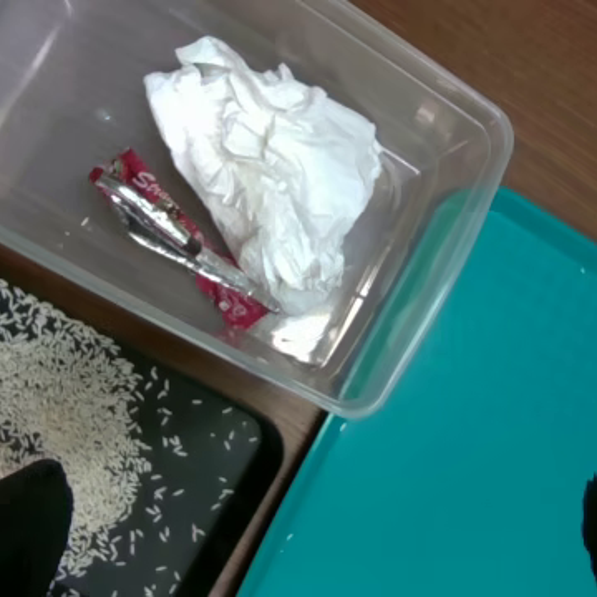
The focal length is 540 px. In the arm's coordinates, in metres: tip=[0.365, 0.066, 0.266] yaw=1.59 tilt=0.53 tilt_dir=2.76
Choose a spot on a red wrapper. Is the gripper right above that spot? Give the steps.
Red wrapper: at (241, 309)
Spot straight below the gripper: (251, 379)
Gap right in the picture ~ 0.000 m
Gap up in the picture ~ 0.033 m
Picture right, in the arm's axes = (cos(yaw), sin(yaw)) = (cos(1.59), sin(1.59)) = (-0.019, 1.000)
Picture up, in the arm's axes = (-sin(yaw), cos(yaw)) = (-1.000, -0.019)
Move = gap right * picture right + gap up * picture up = 0.000 * (-0.019, 1.000) + 0.033 * (-1.000, -0.019) = (-0.033, -0.001) m
Target = tip + move = (0.365, 0.066) + (-0.033, -0.001) = (0.332, 0.065) m
Distance to move = sqrt((-0.033)**2 + (-0.001)**2) = 0.033 m
Lined up (within 0.02 m)? 0.033 >= 0.02, so no
